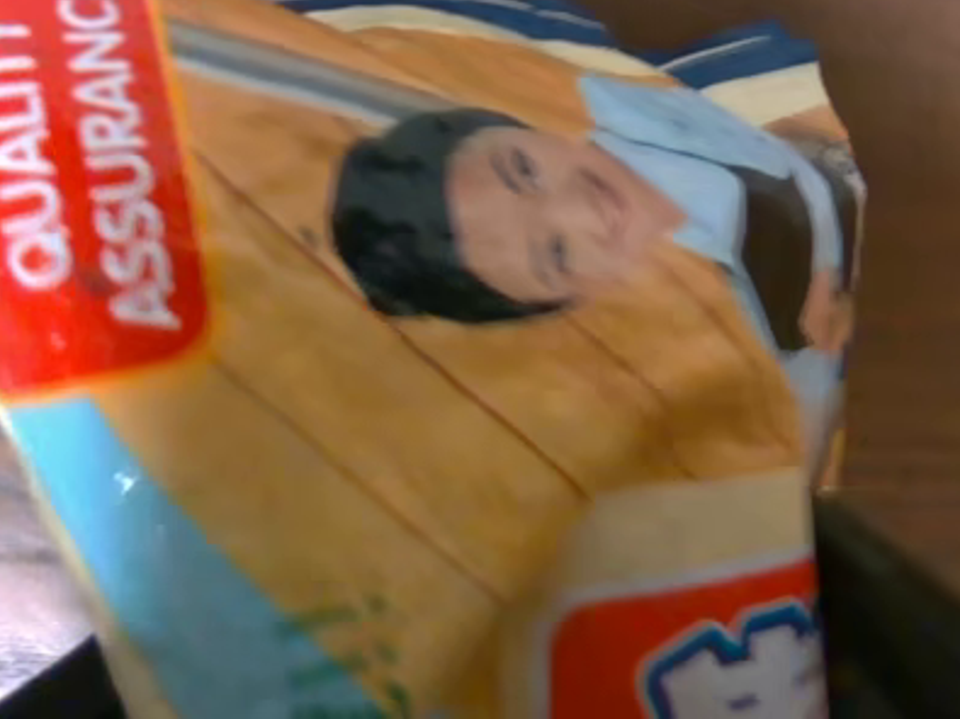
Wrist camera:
### Does the bag seen at (397, 258) lie closer than 3 centimeters to the tips of the claw? (Y/N)
N

